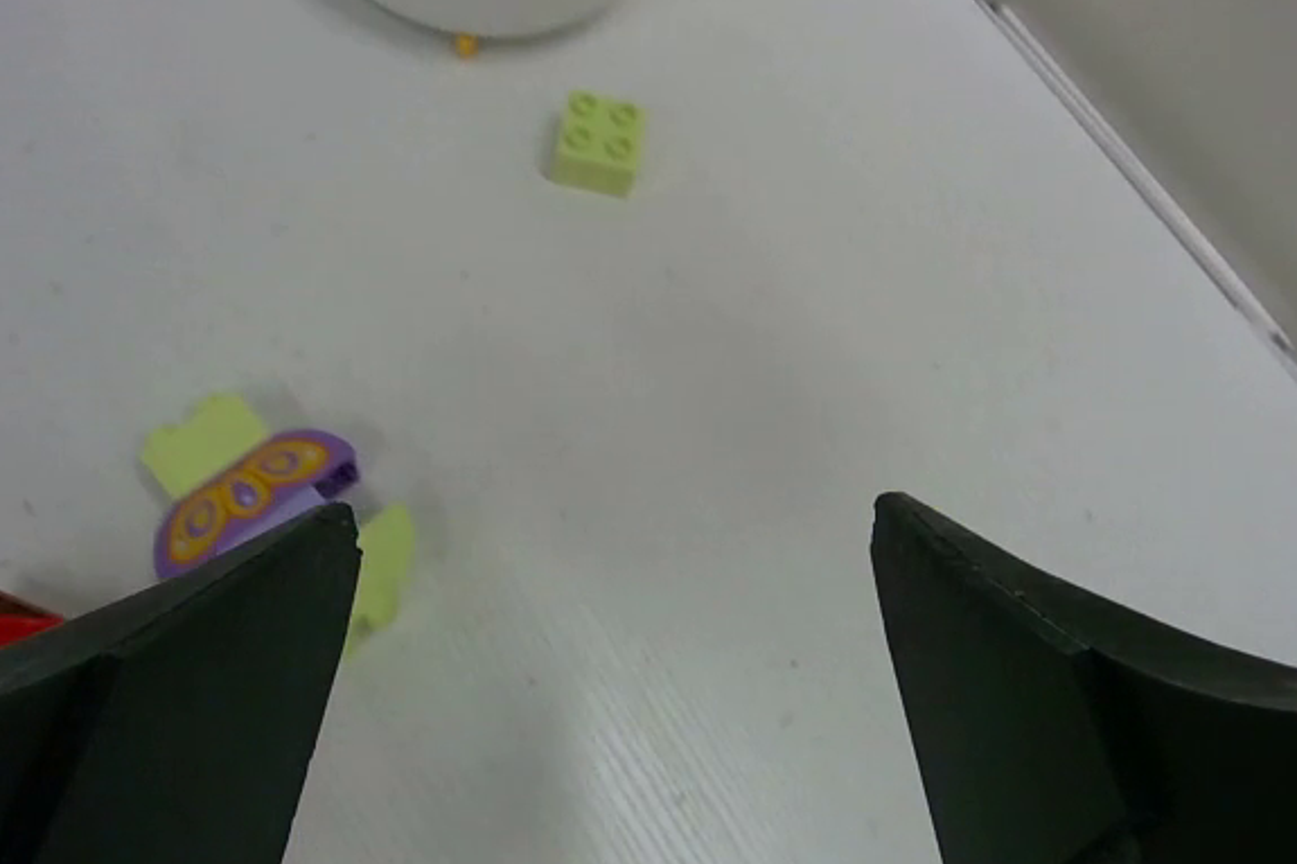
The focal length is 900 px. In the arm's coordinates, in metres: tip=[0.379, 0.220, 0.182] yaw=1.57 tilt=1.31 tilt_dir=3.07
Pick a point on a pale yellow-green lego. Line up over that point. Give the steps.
Pale yellow-green lego: at (601, 145)
Spot straight below the gripper: (509, 661)
Gap right in the image ≈ 0.021 m
Gap up in the image ≈ 0.191 m
Image right, in the arm's axes = (cos(yaw), sin(yaw)) = (cos(1.57), sin(1.57)) = (0.001, 1.000)
Image up, in the arm's axes = (-sin(yaw), cos(yaw)) = (-1.000, 0.001)
Move = gap right × image right + gap up × image up = 0.021 × (0.001, 1.000) + 0.191 × (-1.000, 0.001) = (-0.191, 0.021) m
Target = tip + move = (0.379, 0.220) + (-0.191, 0.021) = (0.188, 0.241) m
Length of the move = √((-0.191)² + 0.021²) = 0.192 m
Lined up already (within 0.02 m)? 0.192 ≥ 0.02, so no
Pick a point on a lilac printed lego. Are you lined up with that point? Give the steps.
Lilac printed lego: at (260, 492)
Spot straight below the gripper: (509, 661)
Gap right in the image ≈ -0.077 m
Gap up in the image ≈ 0.040 m
Image right, in the arm's axes = (cos(yaw), sin(yaw)) = (cos(1.57), sin(1.57)) = (0.001, 1.000)
Image up, in the arm's axes = (-sin(yaw), cos(yaw)) = (-1.000, 0.001)
Move = gap right × image right + gap up × image up = -0.077 × (0.001, 1.000) + 0.040 × (-1.000, 0.001) = (-0.040, -0.077) m
Target = tip + move = (0.379, 0.220) + (-0.040, -0.077) = (0.339, 0.143) m
Length of the move = √((-0.040)² + (-0.077)²) = 0.087 m
Lined up (within 0.02 m)? 0.087 ≥ 0.02, so no
